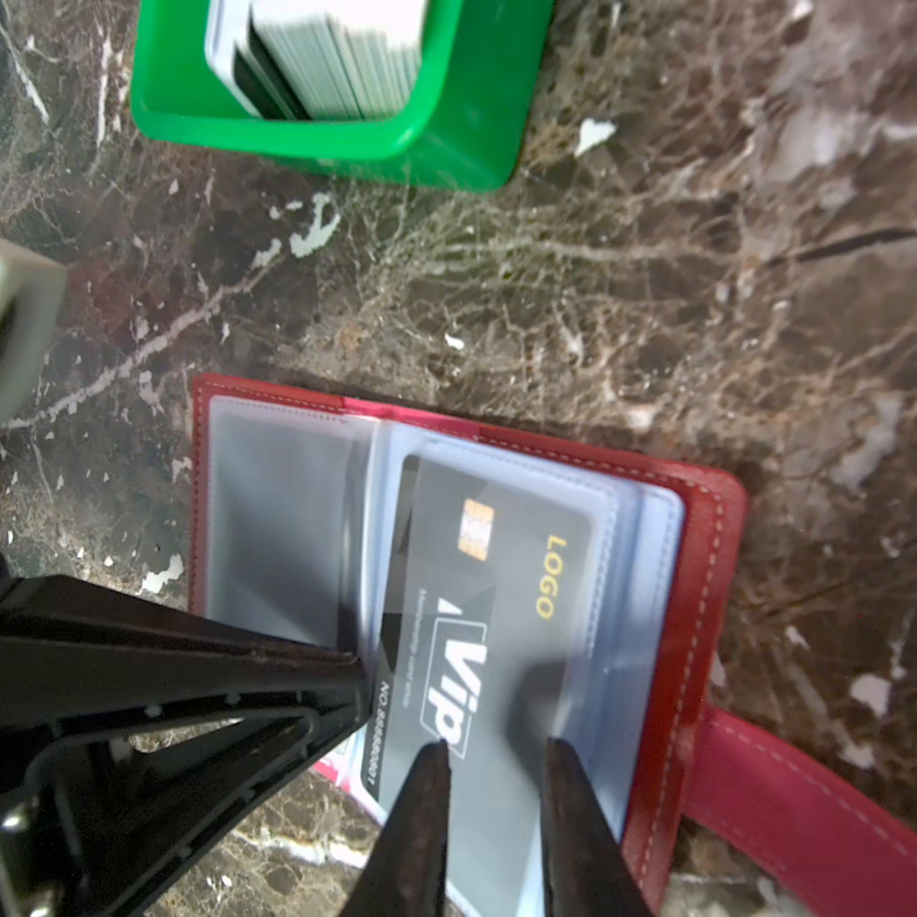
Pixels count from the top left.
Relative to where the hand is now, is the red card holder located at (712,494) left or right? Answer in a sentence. With respect to the fingers, the red card holder located at (712,494) is located on the right.
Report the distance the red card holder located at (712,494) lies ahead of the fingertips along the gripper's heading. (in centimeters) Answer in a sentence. In the pointing direction, the distance still to close between the jaws and the red card holder located at (712,494) is 2.1 centimeters.
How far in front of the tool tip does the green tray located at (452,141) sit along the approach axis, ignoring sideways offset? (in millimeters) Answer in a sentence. In the pointing direction, the distance still to close between the jaws and the green tray located at (452,141) is 51 millimeters.
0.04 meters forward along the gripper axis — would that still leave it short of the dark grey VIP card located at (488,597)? No
